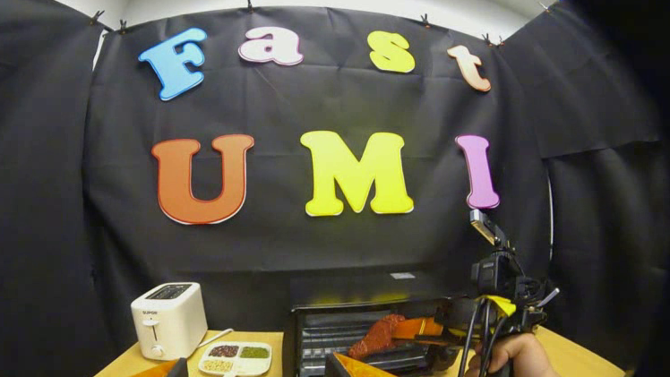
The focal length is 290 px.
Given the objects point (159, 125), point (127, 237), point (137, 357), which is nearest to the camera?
point (137, 357)

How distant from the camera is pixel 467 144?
3.054ft

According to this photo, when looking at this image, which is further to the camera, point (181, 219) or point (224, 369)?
point (181, 219)

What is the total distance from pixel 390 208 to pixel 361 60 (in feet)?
1.940

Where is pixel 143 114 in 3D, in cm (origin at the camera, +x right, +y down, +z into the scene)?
(-55.6, -29.2, 71.3)

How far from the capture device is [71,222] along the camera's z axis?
0.500 meters

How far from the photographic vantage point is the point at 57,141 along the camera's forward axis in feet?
1.556

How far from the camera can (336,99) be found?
0.885 meters

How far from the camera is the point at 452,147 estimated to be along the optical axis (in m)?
0.935

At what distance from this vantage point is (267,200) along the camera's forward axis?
77.0 cm

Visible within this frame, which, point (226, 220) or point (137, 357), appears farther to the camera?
point (226, 220)

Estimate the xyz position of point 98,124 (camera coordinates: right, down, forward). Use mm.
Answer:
(-668, -261, 619)

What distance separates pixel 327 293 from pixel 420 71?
3.152 feet

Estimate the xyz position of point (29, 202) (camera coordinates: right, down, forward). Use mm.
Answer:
(-676, -10, 369)

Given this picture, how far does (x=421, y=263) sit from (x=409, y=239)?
9.6 cm

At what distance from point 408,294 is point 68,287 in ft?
2.618

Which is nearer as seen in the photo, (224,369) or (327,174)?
(224,369)

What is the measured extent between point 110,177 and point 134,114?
24.3 centimetres

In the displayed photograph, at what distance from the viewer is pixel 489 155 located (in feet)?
3.097

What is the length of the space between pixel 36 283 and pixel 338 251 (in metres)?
0.806

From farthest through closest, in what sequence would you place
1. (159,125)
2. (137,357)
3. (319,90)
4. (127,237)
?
(319,90)
(159,125)
(127,237)
(137,357)

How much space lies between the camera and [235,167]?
2.514 ft

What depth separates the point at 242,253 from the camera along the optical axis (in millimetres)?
716
